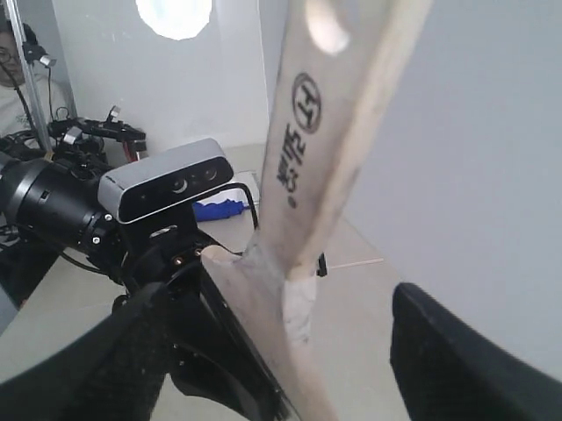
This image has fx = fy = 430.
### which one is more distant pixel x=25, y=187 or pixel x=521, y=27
pixel x=521, y=27

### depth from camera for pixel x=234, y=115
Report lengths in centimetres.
193.0 centimetres

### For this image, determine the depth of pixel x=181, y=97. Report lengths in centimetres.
185.8 centimetres

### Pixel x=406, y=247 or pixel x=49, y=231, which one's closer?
pixel x=49, y=231

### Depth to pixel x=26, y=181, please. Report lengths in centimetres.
31.5 centimetres

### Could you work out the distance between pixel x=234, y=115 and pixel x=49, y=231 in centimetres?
165.8 centimetres

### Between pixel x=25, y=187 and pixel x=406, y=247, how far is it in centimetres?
61.8 centimetres

